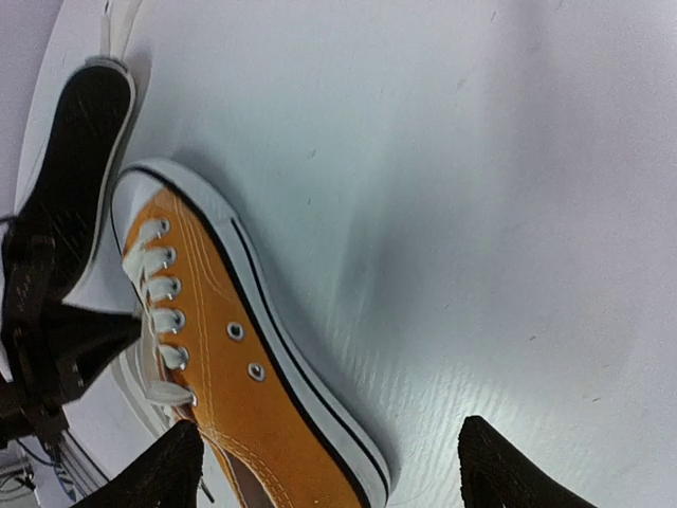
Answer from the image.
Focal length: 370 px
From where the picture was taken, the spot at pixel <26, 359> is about 0.157 metres away.
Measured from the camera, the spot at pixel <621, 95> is 0.109 metres away.
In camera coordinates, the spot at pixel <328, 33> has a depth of 0.173 metres.
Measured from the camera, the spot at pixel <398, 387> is 0.160 metres away.
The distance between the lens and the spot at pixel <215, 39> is 0.215 metres.
